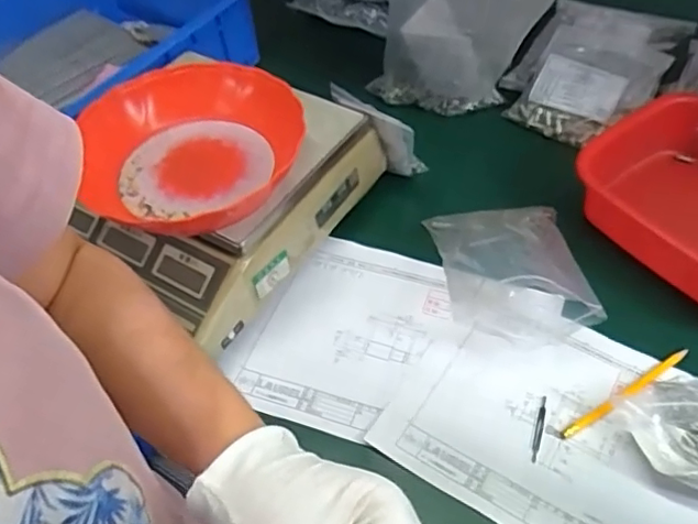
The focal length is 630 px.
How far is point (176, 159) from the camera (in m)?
0.57
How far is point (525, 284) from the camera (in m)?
0.59
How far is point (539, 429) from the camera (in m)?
0.55
